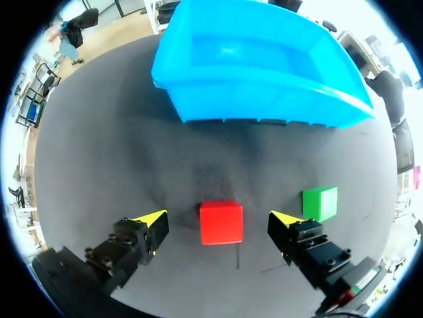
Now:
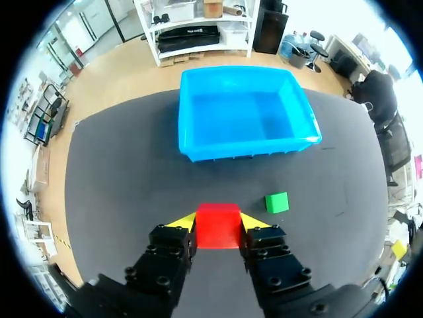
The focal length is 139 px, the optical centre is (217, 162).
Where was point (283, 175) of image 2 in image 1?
[324, 160]
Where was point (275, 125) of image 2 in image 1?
hidden
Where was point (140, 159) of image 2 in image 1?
[101, 122]
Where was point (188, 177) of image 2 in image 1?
[172, 150]
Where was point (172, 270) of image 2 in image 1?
on the gripper
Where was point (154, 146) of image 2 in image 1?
[123, 99]
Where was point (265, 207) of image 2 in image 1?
[301, 209]
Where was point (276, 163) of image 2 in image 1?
[316, 139]
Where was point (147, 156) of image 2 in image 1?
[112, 114]
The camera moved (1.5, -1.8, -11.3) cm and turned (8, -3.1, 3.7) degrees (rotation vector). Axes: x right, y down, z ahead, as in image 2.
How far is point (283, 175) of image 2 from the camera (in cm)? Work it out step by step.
In image 1: (324, 160)
Lens distortion: too large to triangulate
Depth ≈ 23.8 cm
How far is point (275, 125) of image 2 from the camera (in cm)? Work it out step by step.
In image 1: hidden, so can't triangulate
Depth ≈ 26.1 cm
